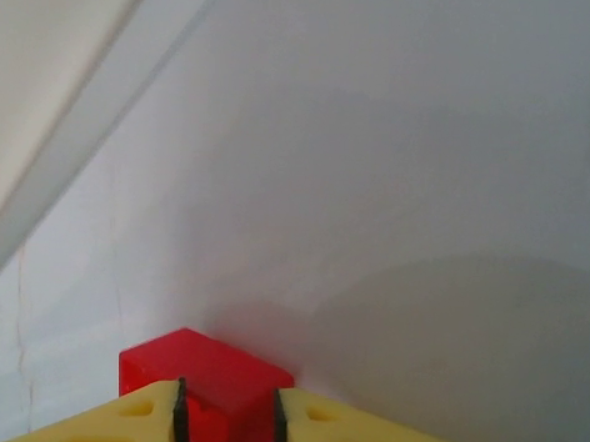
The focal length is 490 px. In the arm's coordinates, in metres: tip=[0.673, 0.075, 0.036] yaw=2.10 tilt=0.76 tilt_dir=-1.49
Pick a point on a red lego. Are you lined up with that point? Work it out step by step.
Red lego: at (204, 371)
Where the gripper would land if lowered vertically: (233, 408)
Offset right in the image ≈ -0.011 m
Offset up in the image ≈ 0.004 m
Image right, in the arm's axes = (cos(yaw), sin(yaw)) = (cos(2.10), sin(2.10)) = (-0.505, 0.863)
Image up, in the arm's axes = (-sin(yaw), cos(yaw)) = (-0.863, -0.505)
Move = offset right * image right + offset up * image up = -0.011 * (-0.505, 0.863) + 0.004 * (-0.863, -0.505) = (0.002, -0.012) m
New position = tip + move = (0.673, 0.075) + (0.002, -0.012) = (0.675, 0.063) m
Distance to move = sqrt(0.002^2 + (-0.012)^2) = 0.012 m
Lined up (within 0.02 m)? 0.012 < 0.02, so yes
